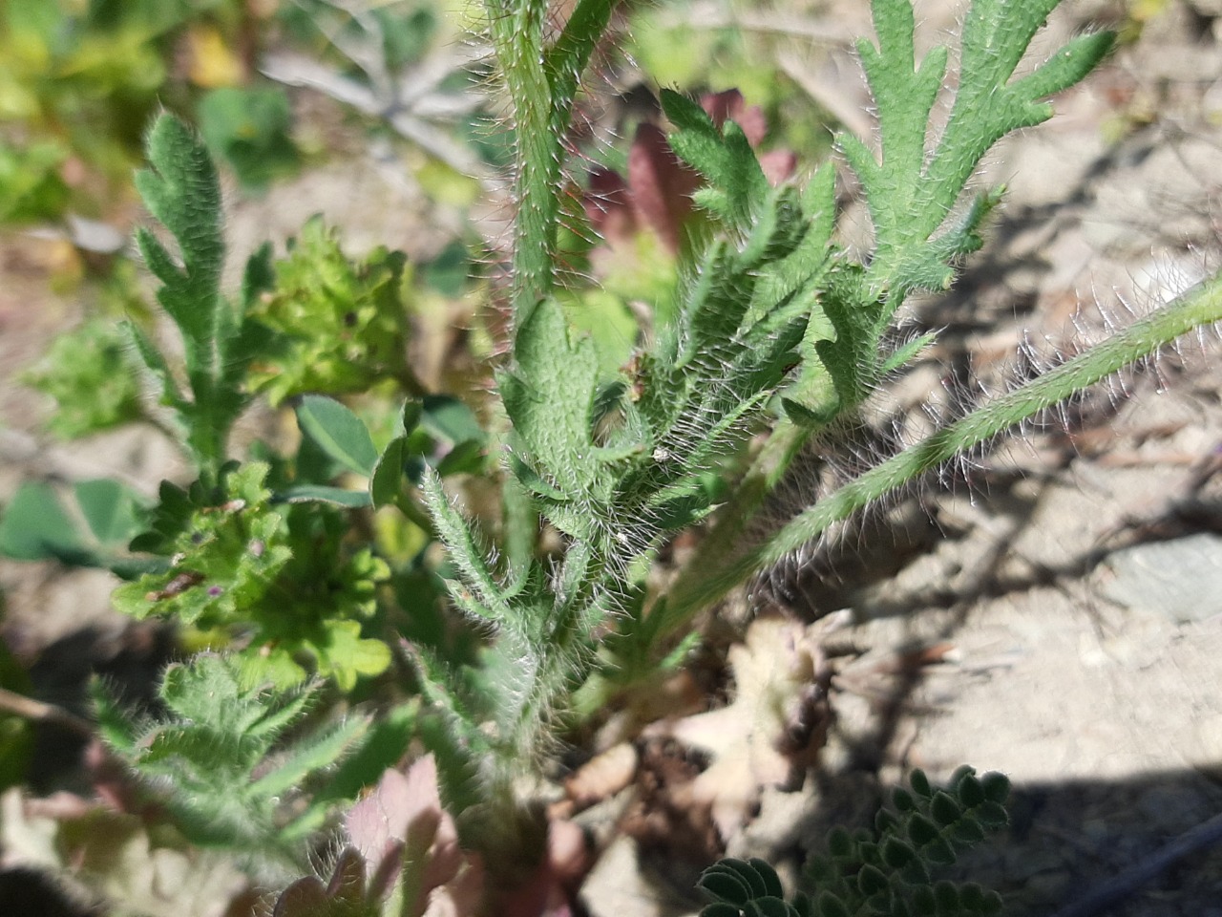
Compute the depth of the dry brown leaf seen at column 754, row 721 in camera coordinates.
Roughly 16.5 cm.
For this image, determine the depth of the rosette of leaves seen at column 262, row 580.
Roughly 14.7 cm.
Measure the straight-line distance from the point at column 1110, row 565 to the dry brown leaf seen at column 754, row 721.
Roughly 4.7 cm.
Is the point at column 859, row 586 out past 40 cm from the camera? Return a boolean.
False
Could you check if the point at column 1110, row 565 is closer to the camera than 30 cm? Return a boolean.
True
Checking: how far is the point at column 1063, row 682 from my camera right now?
Roughly 15.2 cm.
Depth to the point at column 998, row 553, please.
Roughly 16.7 cm.
